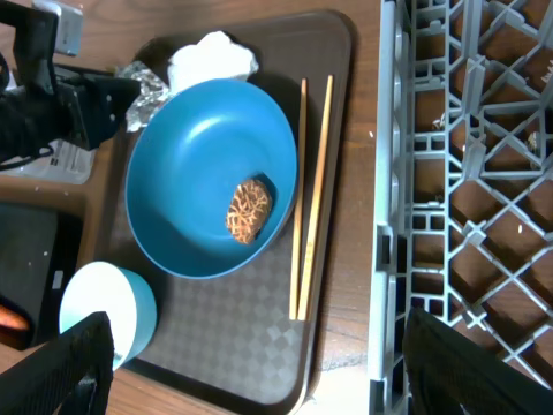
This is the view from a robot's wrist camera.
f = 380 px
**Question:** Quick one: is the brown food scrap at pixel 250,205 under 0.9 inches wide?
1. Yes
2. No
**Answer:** 2

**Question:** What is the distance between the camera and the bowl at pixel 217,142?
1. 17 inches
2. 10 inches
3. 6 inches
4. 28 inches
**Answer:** 1

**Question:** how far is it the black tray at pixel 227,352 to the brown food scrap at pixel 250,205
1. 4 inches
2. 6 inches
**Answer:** 2

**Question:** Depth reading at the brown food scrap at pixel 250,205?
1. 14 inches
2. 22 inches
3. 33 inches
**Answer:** 1

